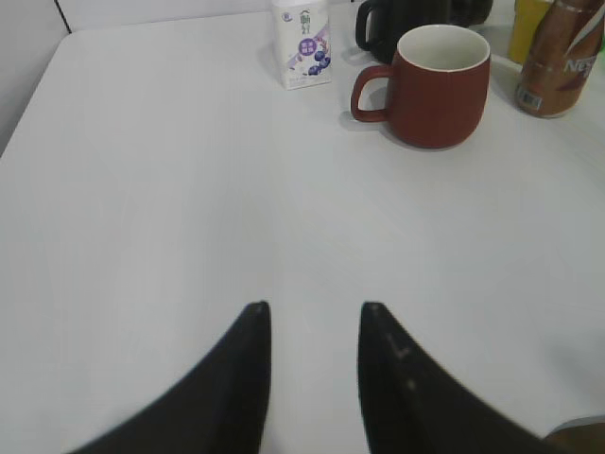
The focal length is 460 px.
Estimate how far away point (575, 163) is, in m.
0.410
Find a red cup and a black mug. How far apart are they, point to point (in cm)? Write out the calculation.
Red cup: at (438, 75), depth ~ 38.0 cm
Black mug: at (393, 18), depth ~ 49.9 cm
Difference across the image ~ 9.6 cm
Depth difference = 49.9 - 38.0 = 11.9 cm
Total distance = sqrt(difference across the image**2 + depth difference**2) = sqrt(9.6**2 + 11.9**2) = 15.3 cm
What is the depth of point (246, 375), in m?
0.085
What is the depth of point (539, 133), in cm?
44.0
